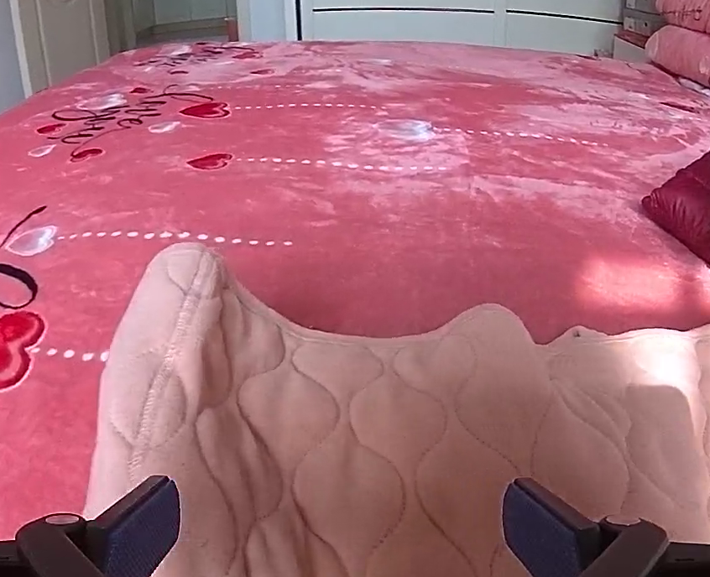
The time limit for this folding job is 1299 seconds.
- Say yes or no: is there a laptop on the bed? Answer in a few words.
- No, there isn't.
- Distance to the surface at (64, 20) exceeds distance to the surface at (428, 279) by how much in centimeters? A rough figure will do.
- 195 cm
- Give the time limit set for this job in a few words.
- 1299 seconds
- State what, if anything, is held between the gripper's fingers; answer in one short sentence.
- The open gripper isn't clearly holding anything, though pale pink quilted fabric lies just in front of it.
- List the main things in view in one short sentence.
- A bed with a pink heart-patterned cover, a pale pink quilted fabric item, a dark red cushion, rolled pink bedding and white furniture are in view.
